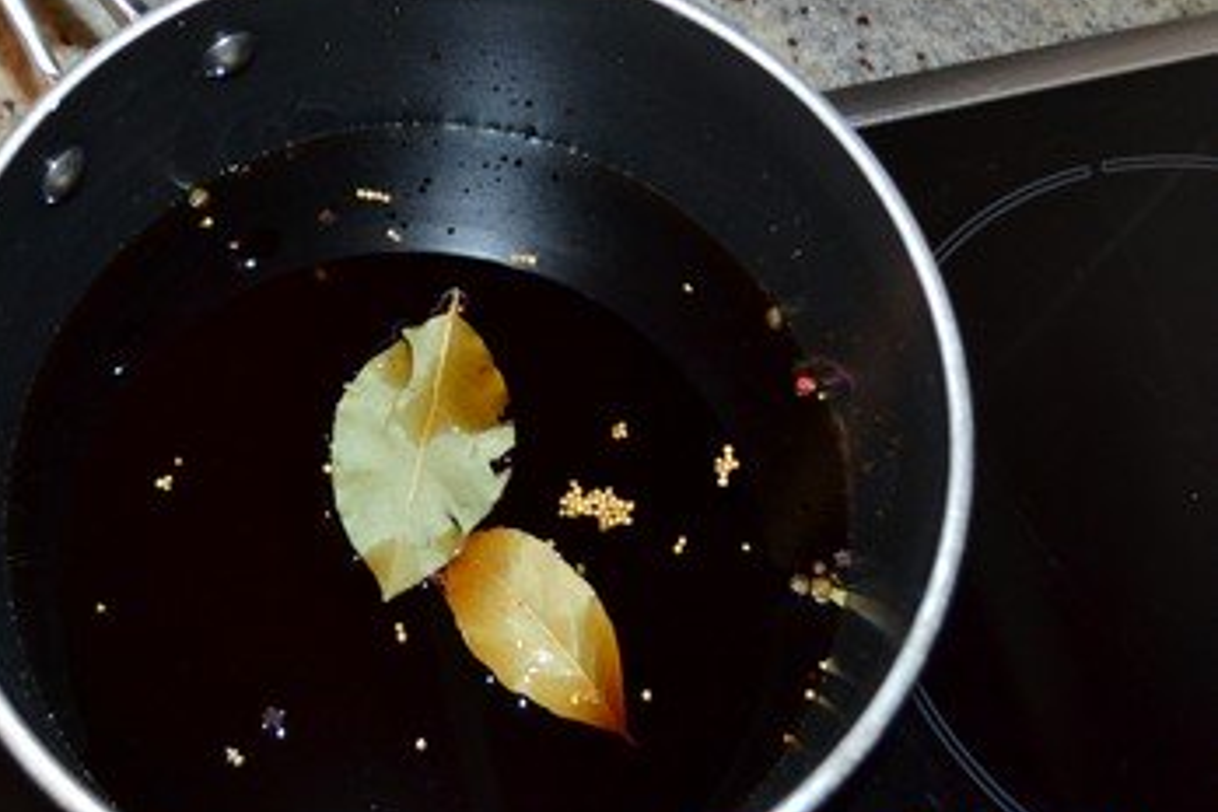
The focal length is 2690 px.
* **breadth of the floating spice at <421, 449>:** 3.8 centimeters
* **the floating spice at <421, 449> camera range:** 57.3 centimeters
* **the floating spice at <421, 449> longest dimension:** 6.6 centimeters
